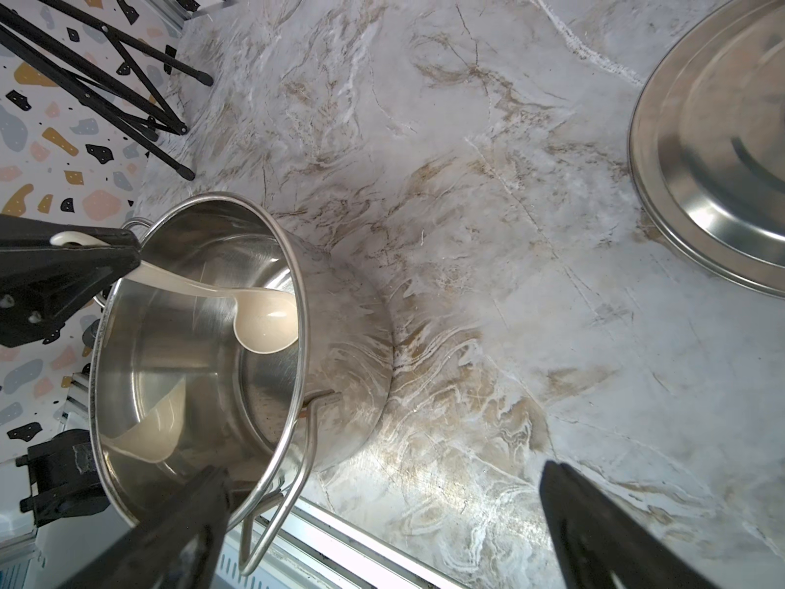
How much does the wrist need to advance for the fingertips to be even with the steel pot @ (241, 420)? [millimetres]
244
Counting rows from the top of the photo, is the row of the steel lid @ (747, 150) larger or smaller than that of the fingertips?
smaller
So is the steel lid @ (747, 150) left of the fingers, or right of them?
right
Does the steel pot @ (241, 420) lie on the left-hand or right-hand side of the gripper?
left
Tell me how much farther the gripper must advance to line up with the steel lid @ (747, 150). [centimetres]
22.0
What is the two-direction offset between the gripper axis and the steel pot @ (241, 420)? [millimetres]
left: 192, then down: 235
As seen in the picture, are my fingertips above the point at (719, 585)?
yes
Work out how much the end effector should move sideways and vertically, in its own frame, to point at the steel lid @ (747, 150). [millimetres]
right: 282, then up: 66
